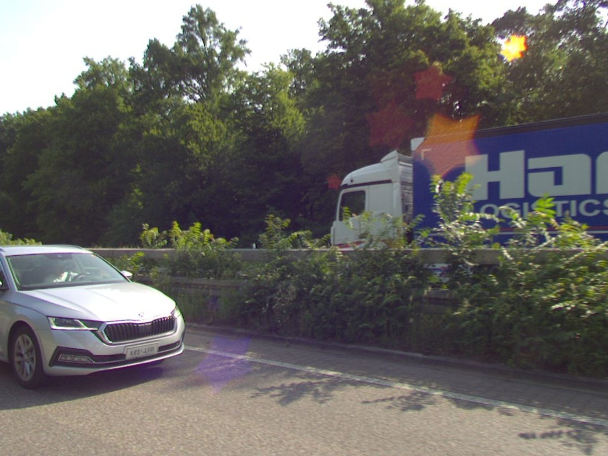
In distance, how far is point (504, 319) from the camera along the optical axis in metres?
6.06

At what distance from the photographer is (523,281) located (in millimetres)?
6736

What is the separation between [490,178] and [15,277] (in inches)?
483

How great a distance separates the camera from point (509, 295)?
668cm

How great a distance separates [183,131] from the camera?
166 ft

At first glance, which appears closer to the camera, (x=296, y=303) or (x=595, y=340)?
(x=595, y=340)

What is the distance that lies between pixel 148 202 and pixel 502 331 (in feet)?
174

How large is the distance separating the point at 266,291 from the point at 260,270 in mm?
331

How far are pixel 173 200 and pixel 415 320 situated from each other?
44278mm

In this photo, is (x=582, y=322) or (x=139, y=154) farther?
(x=139, y=154)

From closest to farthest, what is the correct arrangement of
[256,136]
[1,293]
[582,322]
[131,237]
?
[582,322]
[1,293]
[256,136]
[131,237]

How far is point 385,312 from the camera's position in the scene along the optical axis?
7299 millimetres

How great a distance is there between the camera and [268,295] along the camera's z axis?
857cm

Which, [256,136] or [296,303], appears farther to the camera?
[256,136]

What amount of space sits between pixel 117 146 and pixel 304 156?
31142 mm

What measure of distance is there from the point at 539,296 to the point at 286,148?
42.8m

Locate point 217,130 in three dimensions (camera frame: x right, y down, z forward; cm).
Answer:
(-858, -933, 5404)

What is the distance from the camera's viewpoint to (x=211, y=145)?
53.4 meters

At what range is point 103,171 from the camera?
63.5 m

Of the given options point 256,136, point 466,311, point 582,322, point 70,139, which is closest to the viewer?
point 582,322

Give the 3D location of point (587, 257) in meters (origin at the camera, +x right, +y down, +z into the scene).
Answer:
(3.15, 0.31, 6.39)

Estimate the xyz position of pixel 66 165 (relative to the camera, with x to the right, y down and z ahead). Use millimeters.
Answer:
(-27989, -7136, 63334)

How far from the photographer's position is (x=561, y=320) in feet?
19.4
